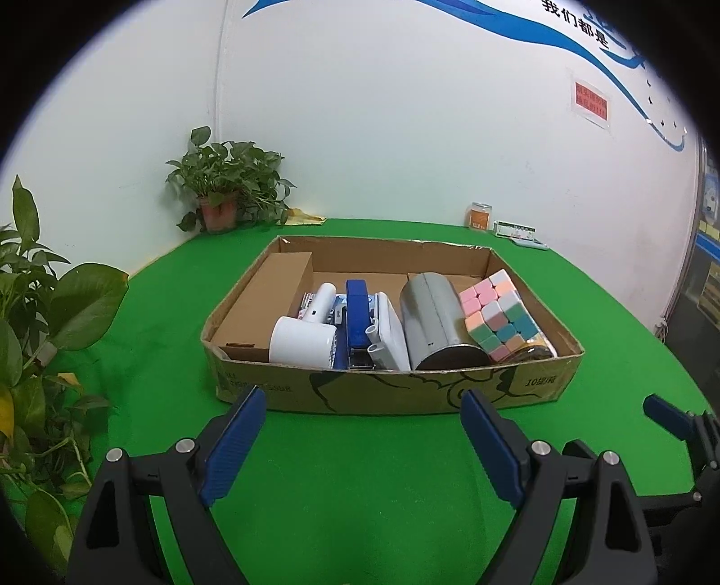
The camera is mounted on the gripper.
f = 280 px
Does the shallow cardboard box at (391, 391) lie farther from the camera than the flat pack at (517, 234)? no
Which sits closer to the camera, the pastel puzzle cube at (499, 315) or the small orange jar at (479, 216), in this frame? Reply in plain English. Looks like the pastel puzzle cube.
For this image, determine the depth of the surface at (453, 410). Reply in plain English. About 11.3 inches.
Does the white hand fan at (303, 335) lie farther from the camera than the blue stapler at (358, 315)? no
